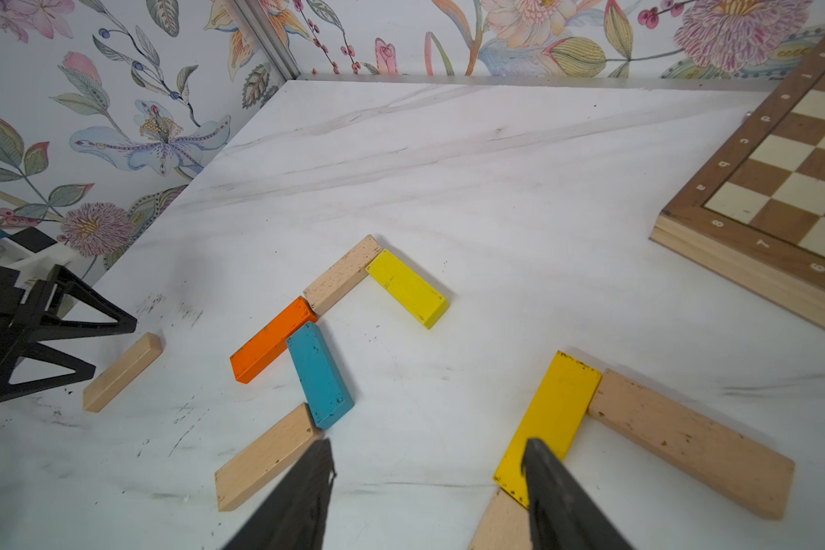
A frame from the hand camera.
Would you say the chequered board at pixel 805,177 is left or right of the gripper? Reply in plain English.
Aligning the TCP with the chequered board at pixel 805,177 requires a shift to the right.
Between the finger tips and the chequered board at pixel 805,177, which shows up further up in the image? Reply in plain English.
The chequered board at pixel 805,177 is further up in the image.
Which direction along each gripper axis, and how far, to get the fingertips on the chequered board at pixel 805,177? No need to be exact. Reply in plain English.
The fingertips will meet the chequered board at pixel 805,177 after a gripper-frame move of 250 mm to the right, 47 mm up and 156 mm forward.
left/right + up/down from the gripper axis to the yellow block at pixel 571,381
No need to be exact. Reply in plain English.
To center the yellow block at pixel 571,381 on the tool axis, the gripper moves 95 mm to the right and 64 mm down.
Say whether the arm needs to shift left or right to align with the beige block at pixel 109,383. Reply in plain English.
To grasp the beige block at pixel 109,383, the jaws have to slide left.
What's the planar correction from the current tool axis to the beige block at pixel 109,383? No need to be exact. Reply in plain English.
To center the beige block at pixel 109,383 on the tool axis, the gripper moves 350 mm to the left and 170 mm down.
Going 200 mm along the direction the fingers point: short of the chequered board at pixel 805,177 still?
no
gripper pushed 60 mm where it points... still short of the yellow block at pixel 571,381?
yes
